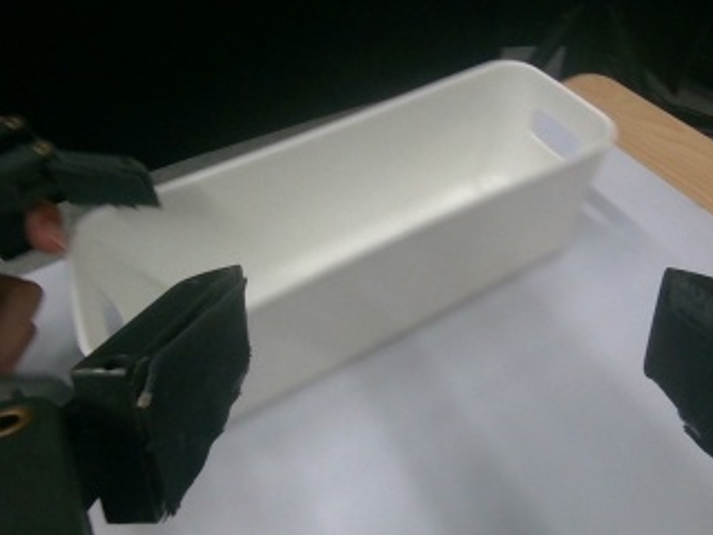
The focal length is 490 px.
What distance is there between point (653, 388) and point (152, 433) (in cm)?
27.3

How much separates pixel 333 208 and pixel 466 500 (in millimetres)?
187

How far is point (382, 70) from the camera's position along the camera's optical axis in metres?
1.355

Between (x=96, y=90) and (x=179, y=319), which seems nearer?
(x=179, y=319)

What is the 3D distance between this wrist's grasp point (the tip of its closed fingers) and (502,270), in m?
0.196

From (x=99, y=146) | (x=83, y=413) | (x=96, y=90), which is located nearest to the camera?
(x=83, y=413)

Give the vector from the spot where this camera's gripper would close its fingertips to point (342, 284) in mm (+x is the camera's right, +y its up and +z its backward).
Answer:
(-25, -1, -113)

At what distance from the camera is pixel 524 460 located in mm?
241

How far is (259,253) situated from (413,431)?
0.145m

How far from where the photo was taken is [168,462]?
0.225 feet

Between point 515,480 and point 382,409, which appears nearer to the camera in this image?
point 515,480

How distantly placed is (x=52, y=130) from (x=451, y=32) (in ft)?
3.411

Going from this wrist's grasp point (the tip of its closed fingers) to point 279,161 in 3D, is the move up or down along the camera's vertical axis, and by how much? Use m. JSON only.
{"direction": "up", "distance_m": 0.065}

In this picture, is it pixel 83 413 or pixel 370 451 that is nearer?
pixel 83 413

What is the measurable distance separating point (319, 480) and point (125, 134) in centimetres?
120.0

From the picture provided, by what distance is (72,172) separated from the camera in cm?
21.8

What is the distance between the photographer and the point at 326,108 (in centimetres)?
137.8

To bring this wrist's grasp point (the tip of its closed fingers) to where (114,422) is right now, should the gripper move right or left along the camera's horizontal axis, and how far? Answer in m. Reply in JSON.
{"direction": "left", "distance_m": 0.049}

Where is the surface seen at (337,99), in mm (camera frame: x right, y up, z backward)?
(-51, 475, -1373)

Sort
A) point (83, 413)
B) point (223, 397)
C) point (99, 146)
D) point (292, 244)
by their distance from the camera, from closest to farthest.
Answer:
1. point (83, 413)
2. point (223, 397)
3. point (292, 244)
4. point (99, 146)

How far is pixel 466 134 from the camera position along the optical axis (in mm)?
329

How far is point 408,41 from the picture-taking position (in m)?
1.323

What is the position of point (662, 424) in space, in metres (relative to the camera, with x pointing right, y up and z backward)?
(0.162, -0.083, -0.242)

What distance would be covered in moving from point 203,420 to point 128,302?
219 millimetres

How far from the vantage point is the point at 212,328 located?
0.079 meters

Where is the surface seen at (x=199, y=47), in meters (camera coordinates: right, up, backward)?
(-0.361, 0.509, -1.151)

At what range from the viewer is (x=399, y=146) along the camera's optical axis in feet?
1.006
